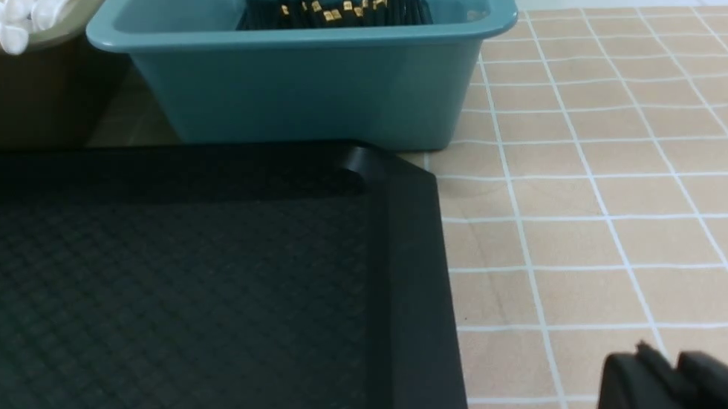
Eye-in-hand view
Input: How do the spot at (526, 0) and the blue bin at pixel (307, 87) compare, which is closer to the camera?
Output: The blue bin at pixel (307, 87).
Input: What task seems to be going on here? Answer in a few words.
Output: Probably sorting items between containers
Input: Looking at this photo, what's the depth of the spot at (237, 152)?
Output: 0.400 meters.
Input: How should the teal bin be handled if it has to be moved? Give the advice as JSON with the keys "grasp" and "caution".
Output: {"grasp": "hold it by the rim", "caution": "keep it level so the things inside don't spill"}
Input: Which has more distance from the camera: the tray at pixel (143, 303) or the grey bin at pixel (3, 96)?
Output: The grey bin.
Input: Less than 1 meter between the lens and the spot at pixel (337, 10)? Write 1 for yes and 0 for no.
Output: 1
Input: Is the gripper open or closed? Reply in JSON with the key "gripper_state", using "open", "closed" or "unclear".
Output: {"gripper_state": "unclear"}
